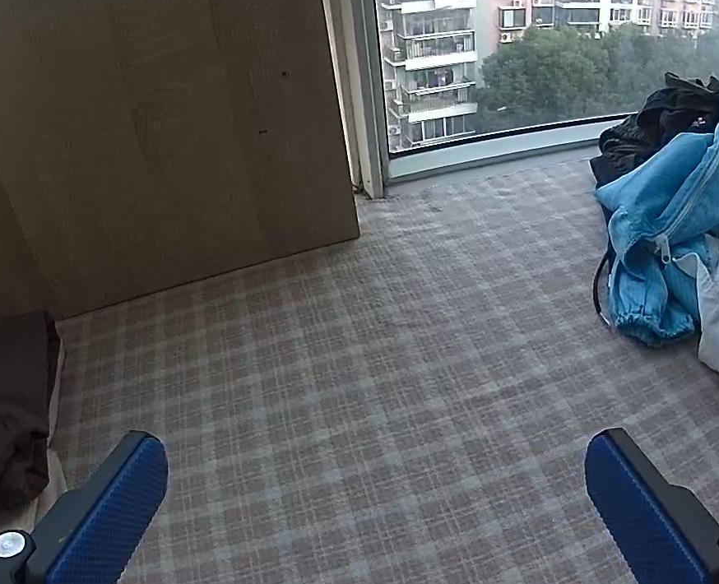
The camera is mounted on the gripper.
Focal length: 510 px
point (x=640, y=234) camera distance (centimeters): 44.6
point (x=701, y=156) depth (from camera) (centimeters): 46.2
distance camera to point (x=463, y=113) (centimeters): 67.1
